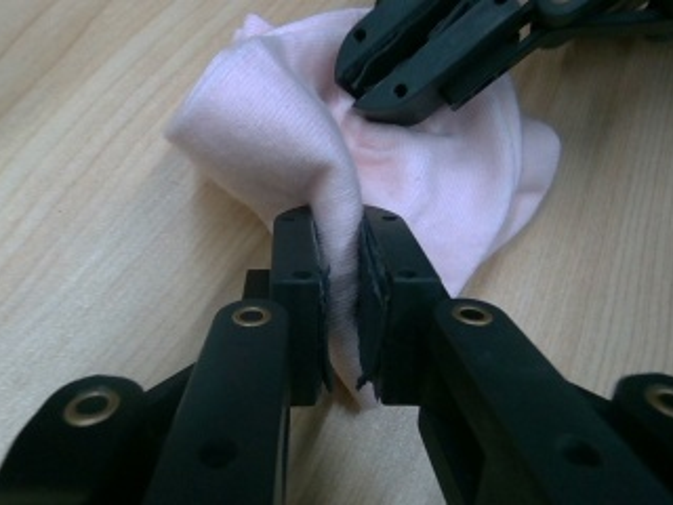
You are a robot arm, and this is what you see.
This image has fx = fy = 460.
Is the pink cloth at (446, 179) less than 71 mm away from where the picture was taken?
(a) Yes (b) No
b
Depth comparison between point (409, 325) and point (409, 459): which is farther?
(a) point (409, 459) (b) point (409, 325)
a
Of the two, point (621, 200) and point (430, 83), which one is farther back?
(a) point (621, 200) (b) point (430, 83)
a
what is distance of point (287, 104) to the camera
(a) 261 mm (b) 149 mm (c) 49 mm (d) 86 mm
d
